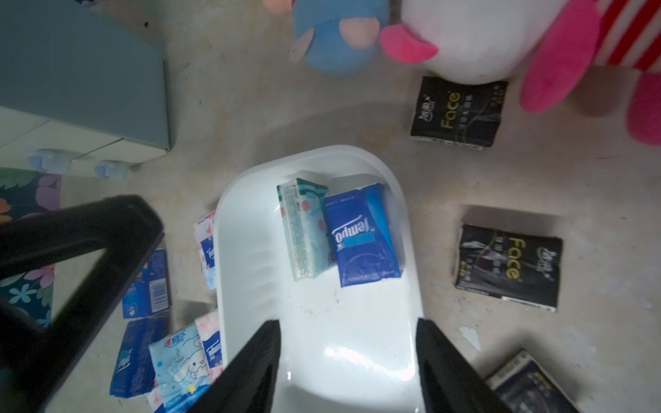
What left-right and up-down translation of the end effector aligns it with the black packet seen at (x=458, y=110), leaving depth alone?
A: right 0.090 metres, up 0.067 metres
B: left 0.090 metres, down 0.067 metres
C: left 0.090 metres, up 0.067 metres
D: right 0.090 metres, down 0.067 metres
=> A
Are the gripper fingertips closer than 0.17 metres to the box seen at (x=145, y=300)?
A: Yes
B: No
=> B
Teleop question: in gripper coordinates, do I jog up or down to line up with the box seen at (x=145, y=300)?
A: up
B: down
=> B
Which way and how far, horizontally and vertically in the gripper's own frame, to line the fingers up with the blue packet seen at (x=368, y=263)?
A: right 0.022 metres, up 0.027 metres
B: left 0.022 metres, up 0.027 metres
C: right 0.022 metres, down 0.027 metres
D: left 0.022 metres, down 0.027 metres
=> C
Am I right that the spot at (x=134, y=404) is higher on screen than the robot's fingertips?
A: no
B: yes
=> A
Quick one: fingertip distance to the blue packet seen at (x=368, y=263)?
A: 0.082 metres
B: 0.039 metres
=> A
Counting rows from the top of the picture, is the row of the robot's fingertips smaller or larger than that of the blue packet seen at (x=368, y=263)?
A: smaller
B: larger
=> B
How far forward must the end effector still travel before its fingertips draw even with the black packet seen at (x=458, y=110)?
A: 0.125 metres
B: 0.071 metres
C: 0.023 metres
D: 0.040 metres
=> A
